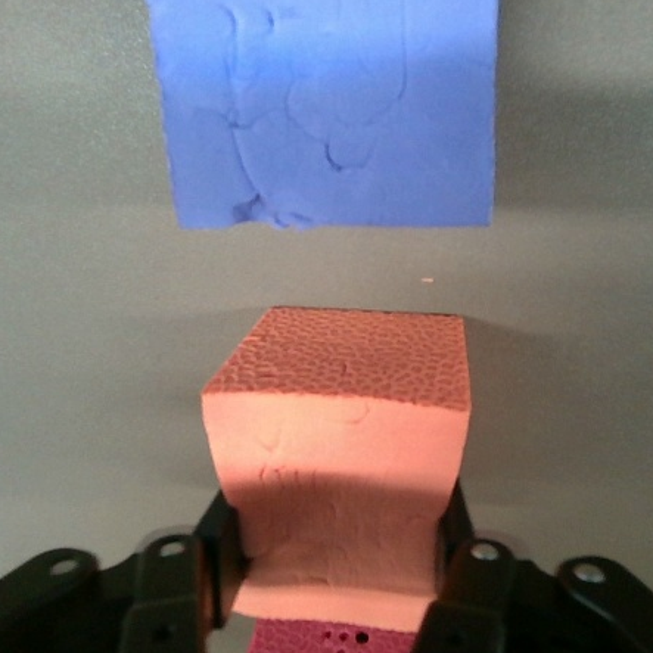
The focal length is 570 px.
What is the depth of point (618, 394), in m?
0.180
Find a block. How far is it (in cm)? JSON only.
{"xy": [326, 72], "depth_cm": 10.1}
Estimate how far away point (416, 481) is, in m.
0.128
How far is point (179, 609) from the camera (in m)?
0.089
